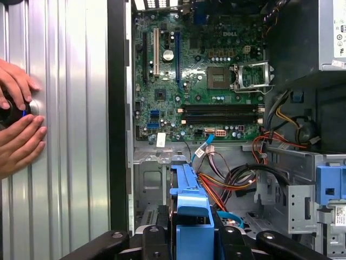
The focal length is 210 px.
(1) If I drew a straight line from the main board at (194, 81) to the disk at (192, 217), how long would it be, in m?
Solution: 0.317 metres
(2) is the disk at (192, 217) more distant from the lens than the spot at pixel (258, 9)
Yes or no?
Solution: No
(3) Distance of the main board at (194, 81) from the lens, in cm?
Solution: 40.5 centimetres
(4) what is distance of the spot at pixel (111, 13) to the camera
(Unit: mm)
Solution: 247 millimetres
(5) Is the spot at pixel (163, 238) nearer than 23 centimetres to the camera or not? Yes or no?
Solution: Yes
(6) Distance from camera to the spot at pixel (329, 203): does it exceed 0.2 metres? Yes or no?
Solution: Yes
